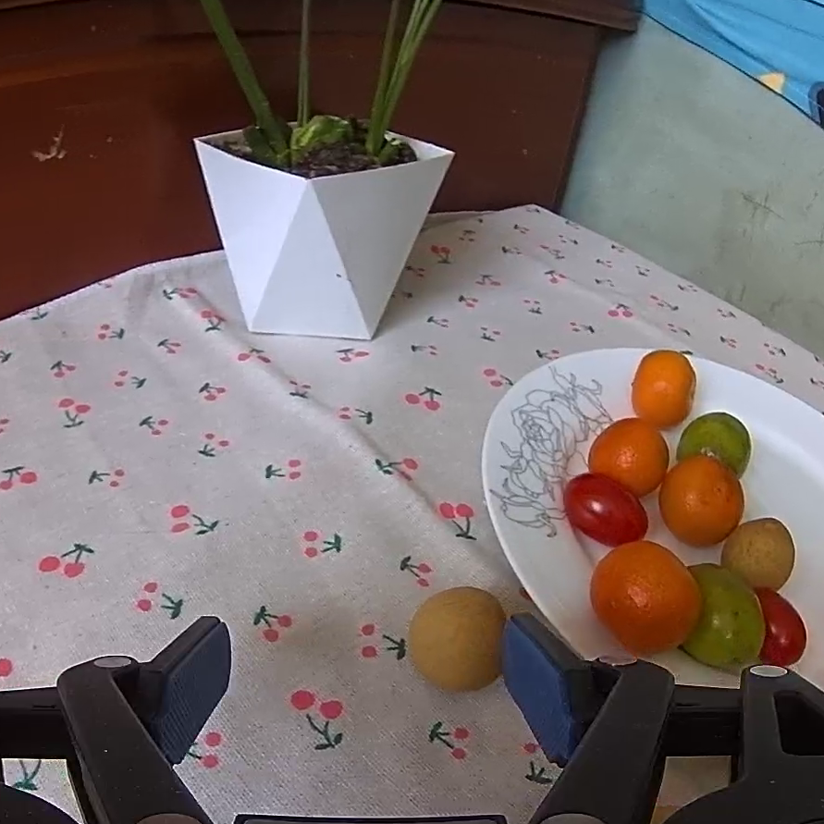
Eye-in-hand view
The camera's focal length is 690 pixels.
Operator: To drag the white faceted planter across to the cherry tomato near [604, 510], does it go up or down in the image?
Robot: Down.
Operator: In this photo, which way must the white plate near [810, 477] travel vertically to reach the white faceted planter: up or down?
Robot: Up.
Operator: Does the cherry tomato near [604, 510] come in wider than 0.9 cm? Write 1 for yes and 0 for no.
Robot: 1
Operator: The white faceted planter is where the cherry tomato near [604, 510] has to end up. Which way does it move, left or right?
Robot: Left.
Operator: If the white faceted planter were picked up and set down at the white plate near [810, 477], which way would it have moved across the image: left or right?
Robot: Right.
